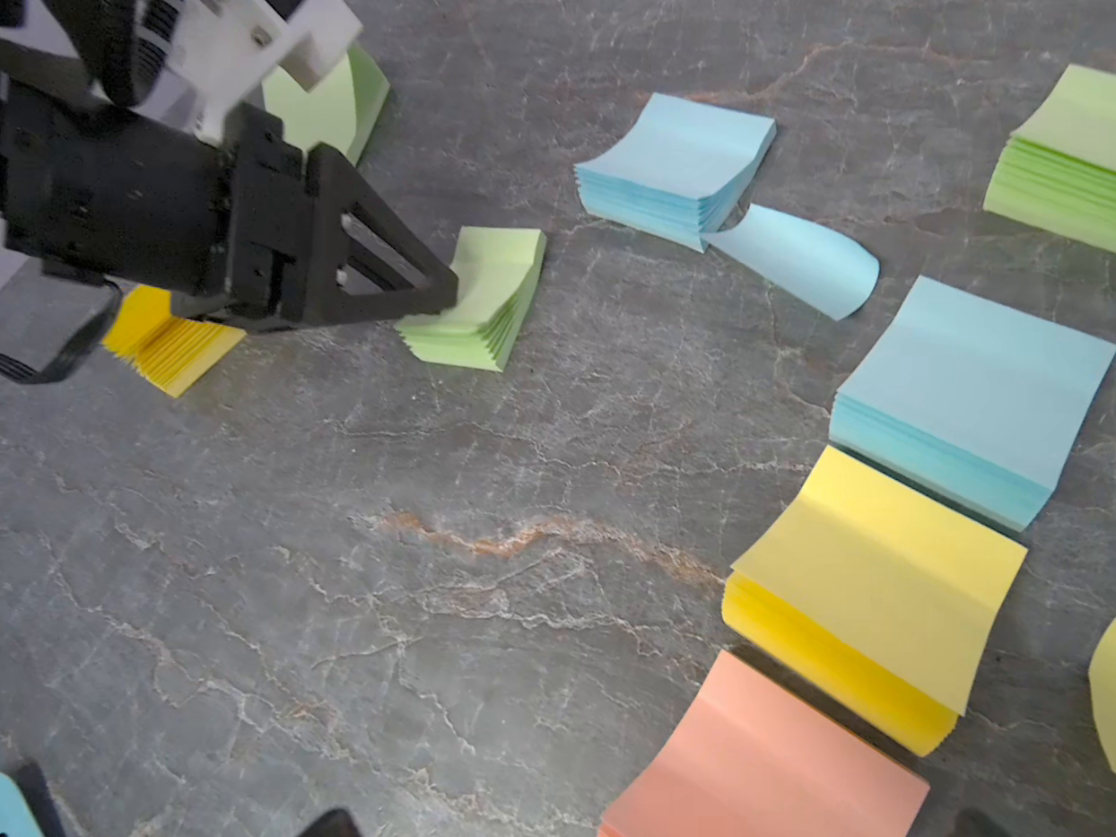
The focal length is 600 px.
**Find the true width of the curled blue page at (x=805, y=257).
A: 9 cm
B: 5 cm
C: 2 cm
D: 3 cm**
D

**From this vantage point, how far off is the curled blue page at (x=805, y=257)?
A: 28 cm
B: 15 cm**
A

